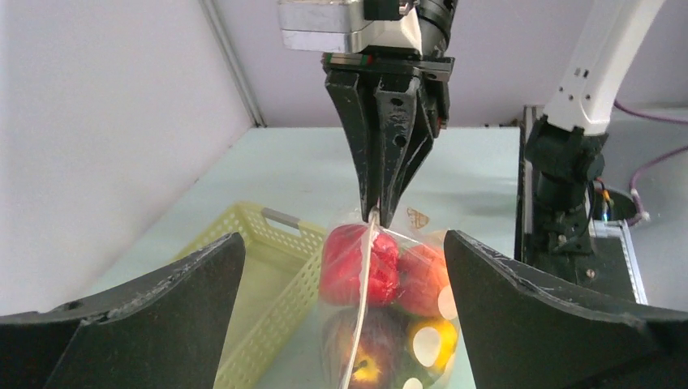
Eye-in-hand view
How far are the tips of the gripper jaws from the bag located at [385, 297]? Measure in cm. That's about 15.0 centimeters.
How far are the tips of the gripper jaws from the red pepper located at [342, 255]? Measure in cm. That's about 13.0 centimeters.
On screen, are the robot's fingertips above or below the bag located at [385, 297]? In the picture, the robot's fingertips are above the bag located at [385, 297].
